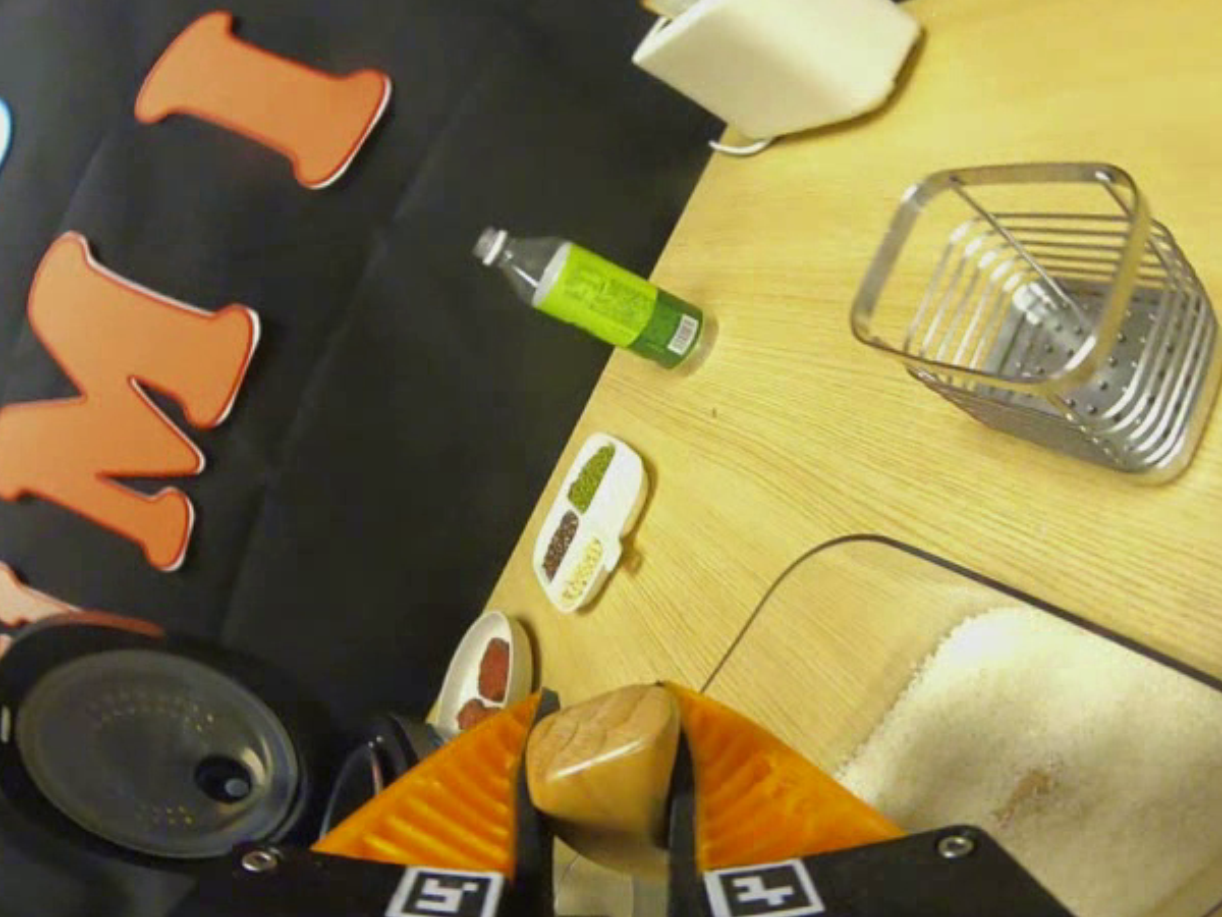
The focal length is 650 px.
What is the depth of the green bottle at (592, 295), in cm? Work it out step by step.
Actual size ≈ 20.0 cm
Edges: (478, 239), (699, 349)
Size in the image = sqrt((699 - 478)^2 + (349 - 239)^2) = 247 px
Distance from the camera = focal length * actual size / size in the image = 650 * 20.0 / 247 = 52.6 cm
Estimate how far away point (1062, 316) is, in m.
0.218
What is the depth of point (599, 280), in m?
0.488
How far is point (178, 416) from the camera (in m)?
0.638
